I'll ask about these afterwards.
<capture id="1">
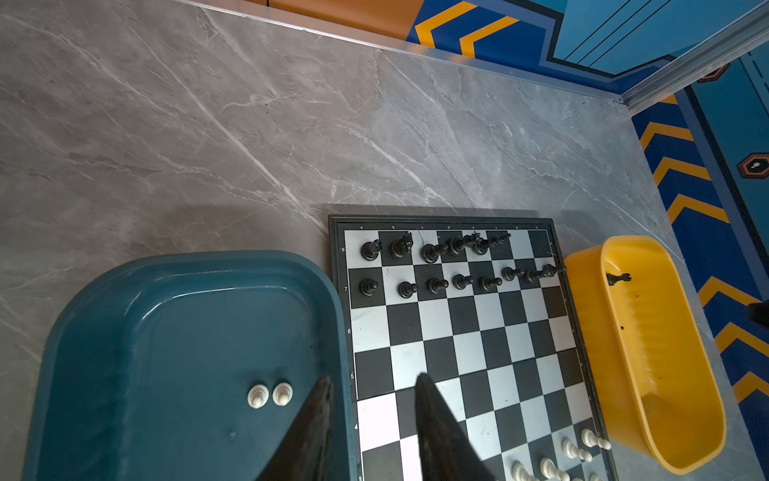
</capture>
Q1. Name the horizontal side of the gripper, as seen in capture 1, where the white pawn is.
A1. right

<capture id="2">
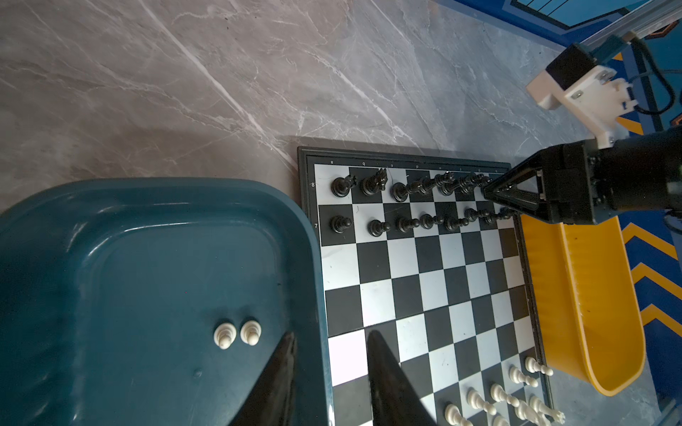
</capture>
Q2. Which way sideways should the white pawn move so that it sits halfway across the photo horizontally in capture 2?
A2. left

